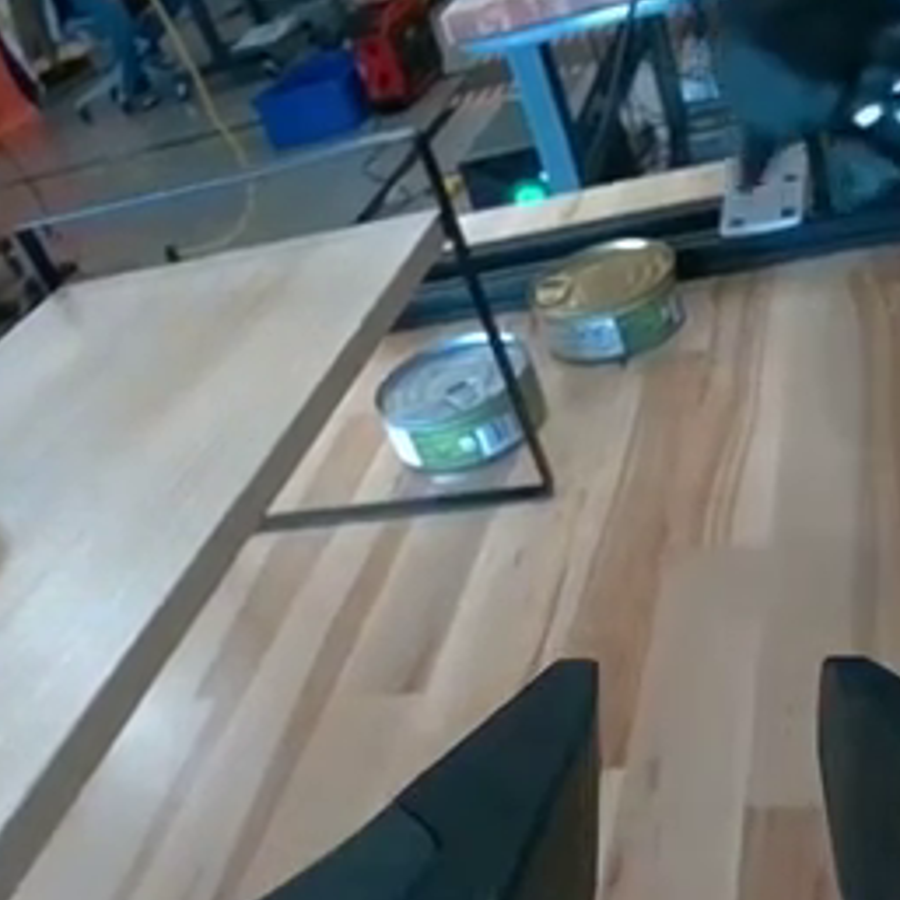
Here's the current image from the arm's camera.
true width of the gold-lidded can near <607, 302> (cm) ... 7.6
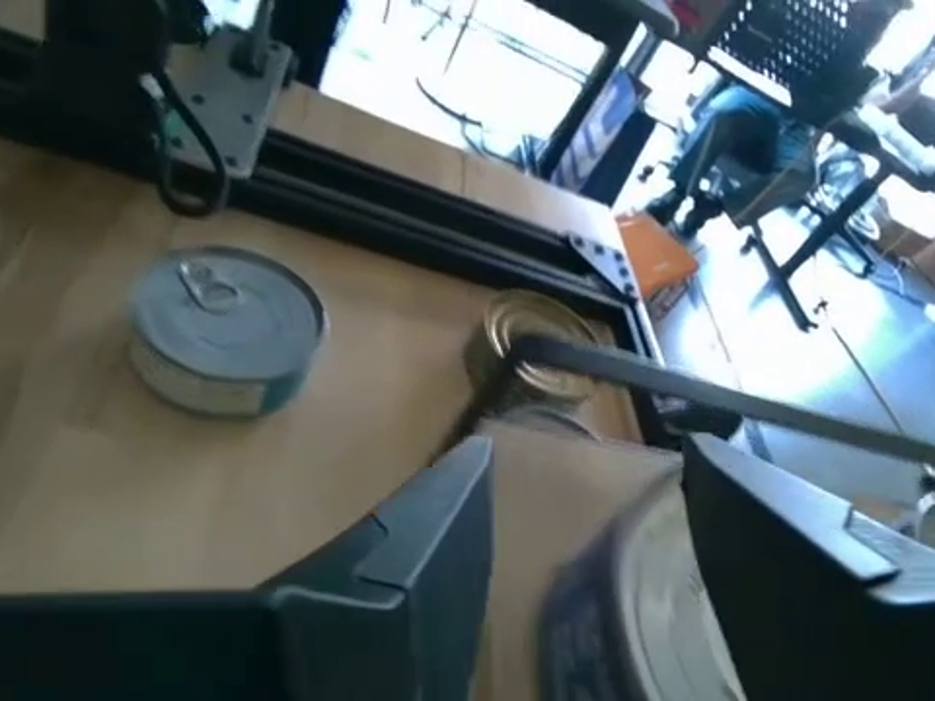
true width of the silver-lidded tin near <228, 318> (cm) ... 8.1
